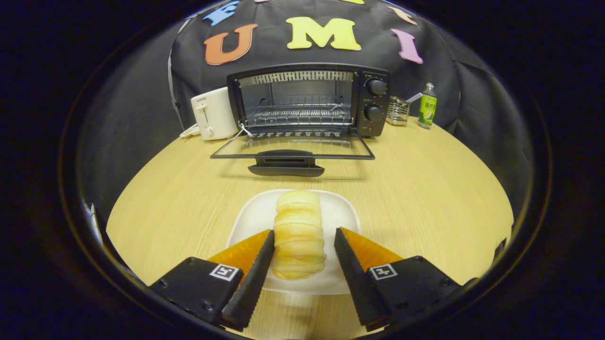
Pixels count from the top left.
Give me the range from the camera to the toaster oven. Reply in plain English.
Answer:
It's roughly 43.2 centimeters from the lens.
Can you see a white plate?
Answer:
Yes
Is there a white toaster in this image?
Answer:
Yes
